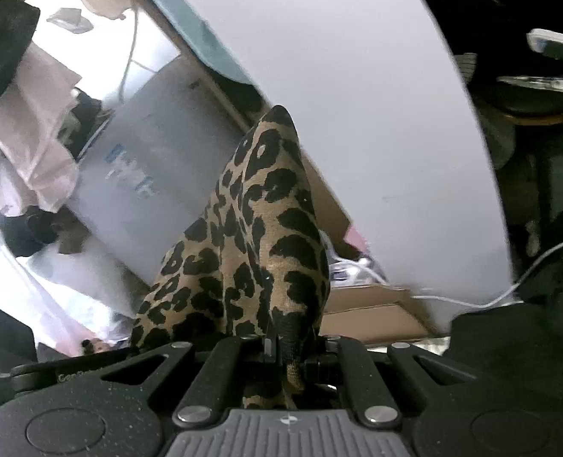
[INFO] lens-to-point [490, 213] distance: 44.1 centimeters
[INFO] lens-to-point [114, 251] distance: 94.2 centimeters
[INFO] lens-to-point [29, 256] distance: 94.1 centimeters
